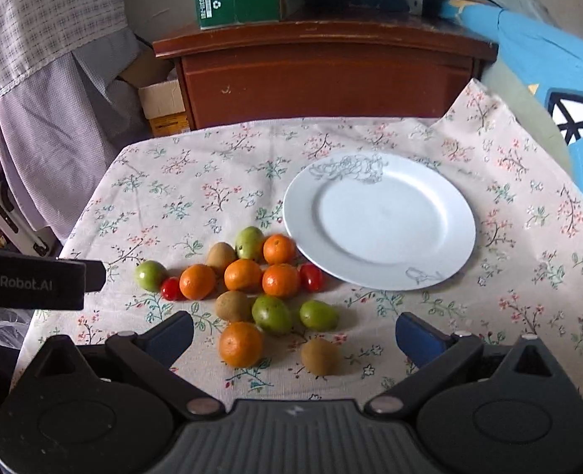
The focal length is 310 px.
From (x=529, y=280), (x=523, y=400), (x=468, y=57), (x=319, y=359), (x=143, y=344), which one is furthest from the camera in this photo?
(x=468, y=57)

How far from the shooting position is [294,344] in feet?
0.76

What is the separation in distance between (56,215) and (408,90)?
2.340 ft

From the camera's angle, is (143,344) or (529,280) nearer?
(143,344)

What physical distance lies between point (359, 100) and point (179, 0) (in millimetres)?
600

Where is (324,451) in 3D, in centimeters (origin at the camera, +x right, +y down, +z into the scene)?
(0.5, 3.7, 4.4)

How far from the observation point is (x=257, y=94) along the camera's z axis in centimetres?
41.4

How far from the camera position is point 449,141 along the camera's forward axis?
39.9 centimetres

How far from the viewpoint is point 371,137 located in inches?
16.56

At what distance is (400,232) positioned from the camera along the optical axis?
0.970 feet

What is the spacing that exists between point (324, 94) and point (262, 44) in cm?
11.4

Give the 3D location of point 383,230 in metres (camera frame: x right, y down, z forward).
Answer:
(0.091, -0.006, 0.298)

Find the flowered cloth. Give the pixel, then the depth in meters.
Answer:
(182,194), 0.364 meters

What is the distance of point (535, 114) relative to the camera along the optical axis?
0.856 feet

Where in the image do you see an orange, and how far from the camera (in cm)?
[197, 281], 24.7 cm

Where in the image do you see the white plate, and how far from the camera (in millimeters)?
[457,228], 286 millimeters

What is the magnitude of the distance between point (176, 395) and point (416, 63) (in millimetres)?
457

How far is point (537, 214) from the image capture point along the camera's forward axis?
0.27 metres

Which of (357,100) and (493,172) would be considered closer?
(493,172)

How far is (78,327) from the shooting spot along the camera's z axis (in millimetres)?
241
